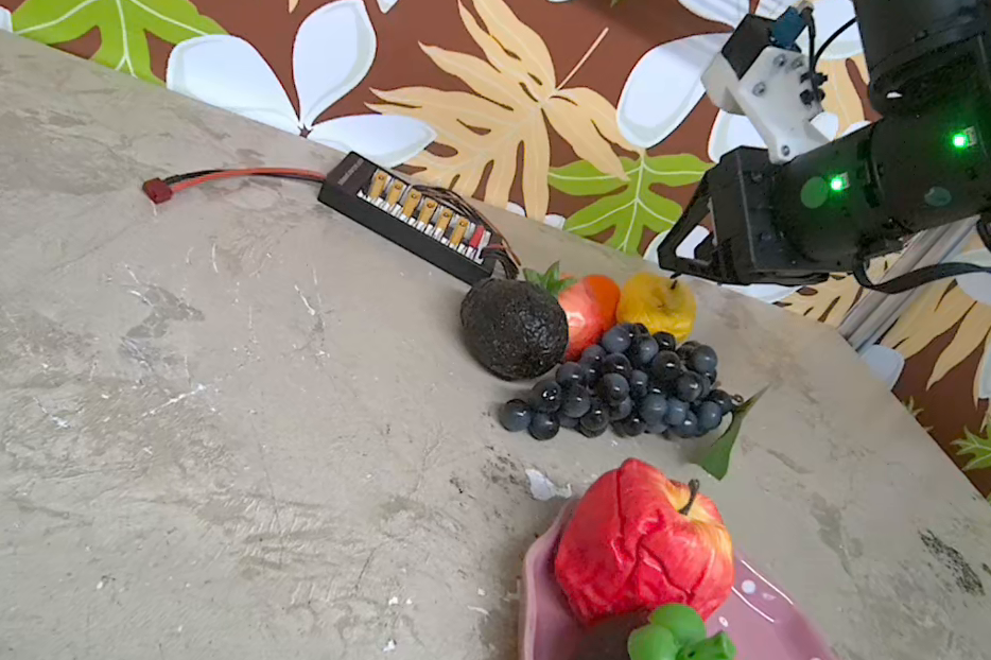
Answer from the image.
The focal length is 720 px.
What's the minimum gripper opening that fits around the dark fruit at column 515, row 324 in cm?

The dark fruit at column 515, row 324: about 6.5 cm.

